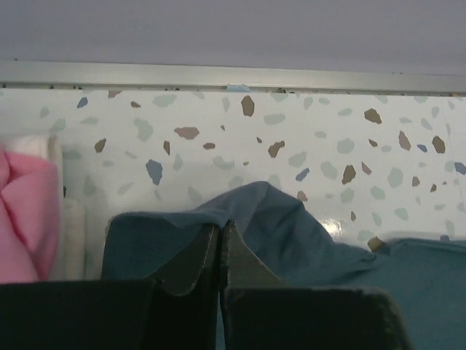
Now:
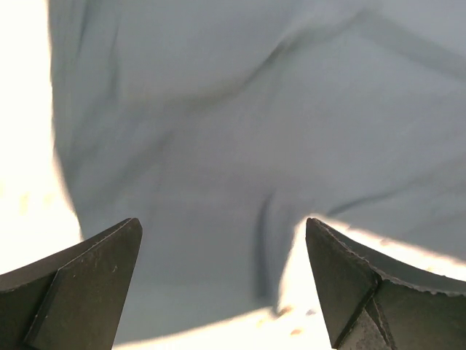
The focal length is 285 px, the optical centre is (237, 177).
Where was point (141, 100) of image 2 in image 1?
out of view
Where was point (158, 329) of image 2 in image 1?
out of view
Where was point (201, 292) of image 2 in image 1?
out of view
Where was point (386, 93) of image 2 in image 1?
out of view
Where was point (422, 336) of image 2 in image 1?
on the gripper
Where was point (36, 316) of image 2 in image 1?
on the gripper
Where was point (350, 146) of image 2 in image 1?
out of view
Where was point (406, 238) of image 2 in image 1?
out of view
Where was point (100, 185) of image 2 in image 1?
out of view
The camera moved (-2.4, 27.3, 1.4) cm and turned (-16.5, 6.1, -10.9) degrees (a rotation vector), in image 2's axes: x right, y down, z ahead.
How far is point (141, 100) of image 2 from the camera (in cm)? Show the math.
Match in image 1: out of view, so can't triangulate
Depth ≈ 23.3 cm
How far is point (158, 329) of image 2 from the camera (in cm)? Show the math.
Match in image 1: out of view, so can't triangulate
Depth ≈ 26.1 cm
